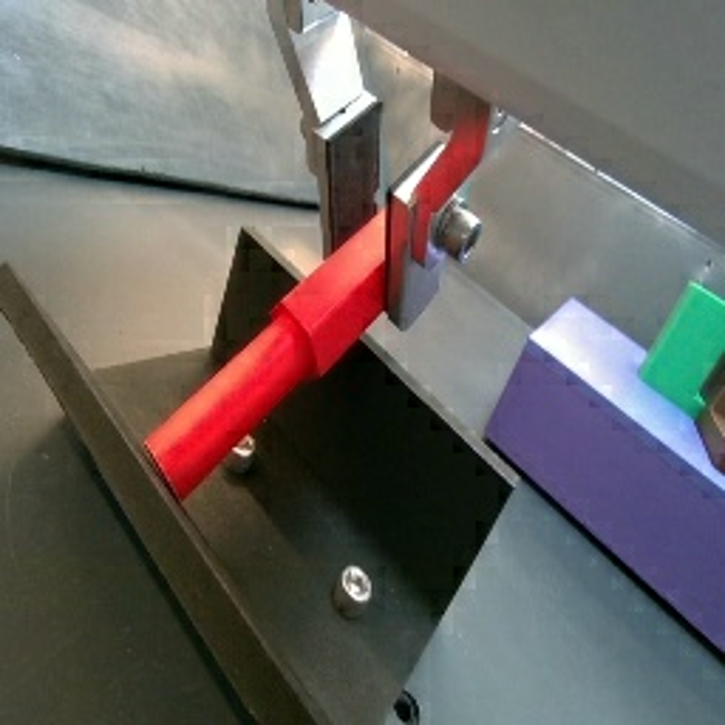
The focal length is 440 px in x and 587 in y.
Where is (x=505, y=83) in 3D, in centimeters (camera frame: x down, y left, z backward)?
(-3.2, -2.3, -6.7)

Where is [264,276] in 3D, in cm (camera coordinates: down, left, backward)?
(-2.4, 3.3, -16.5)

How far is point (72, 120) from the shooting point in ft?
0.837

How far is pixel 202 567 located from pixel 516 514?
179 millimetres

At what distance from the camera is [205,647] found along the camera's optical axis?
108mm

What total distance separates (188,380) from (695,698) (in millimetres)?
225

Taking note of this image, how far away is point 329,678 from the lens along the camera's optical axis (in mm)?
109

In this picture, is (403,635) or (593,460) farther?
(593,460)

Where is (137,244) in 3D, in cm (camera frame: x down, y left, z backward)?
(-4.7, 11.5, -23.3)

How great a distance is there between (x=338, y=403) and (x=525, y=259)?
43.3 cm

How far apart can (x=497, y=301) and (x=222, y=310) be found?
0.423m

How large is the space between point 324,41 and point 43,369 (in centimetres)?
9.4

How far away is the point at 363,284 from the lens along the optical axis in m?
0.136

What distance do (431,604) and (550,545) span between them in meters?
0.102

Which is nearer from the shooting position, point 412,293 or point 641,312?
point 412,293

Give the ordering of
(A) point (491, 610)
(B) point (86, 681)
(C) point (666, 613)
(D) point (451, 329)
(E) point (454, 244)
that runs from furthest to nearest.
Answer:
(D) point (451, 329) > (C) point (666, 613) > (A) point (491, 610) > (E) point (454, 244) > (B) point (86, 681)

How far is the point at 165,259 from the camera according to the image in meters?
0.237

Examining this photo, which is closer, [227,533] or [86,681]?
[86,681]

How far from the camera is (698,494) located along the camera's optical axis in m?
0.203

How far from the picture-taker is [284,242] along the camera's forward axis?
1.119 ft

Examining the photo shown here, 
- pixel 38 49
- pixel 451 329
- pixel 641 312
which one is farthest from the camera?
pixel 641 312

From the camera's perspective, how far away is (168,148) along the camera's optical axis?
30.7cm

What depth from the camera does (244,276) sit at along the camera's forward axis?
0.170m
